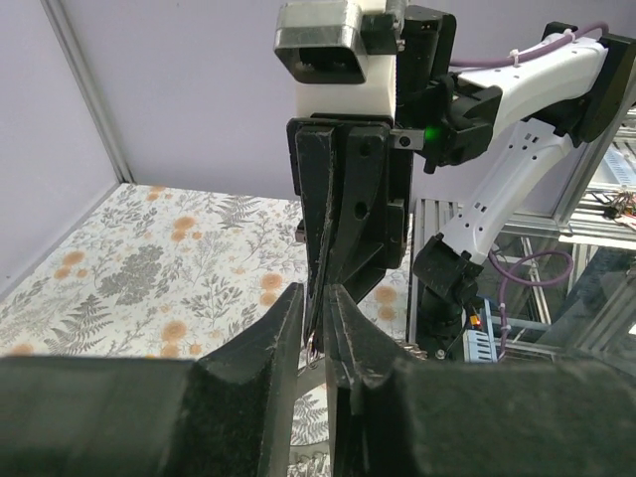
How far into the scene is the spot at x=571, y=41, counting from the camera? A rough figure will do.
40 centimeters
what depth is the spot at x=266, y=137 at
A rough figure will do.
85 centimeters
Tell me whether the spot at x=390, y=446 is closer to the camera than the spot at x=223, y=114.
yep
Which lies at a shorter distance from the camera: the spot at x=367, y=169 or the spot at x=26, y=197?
the spot at x=367, y=169
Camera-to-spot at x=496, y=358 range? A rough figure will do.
57 centimeters
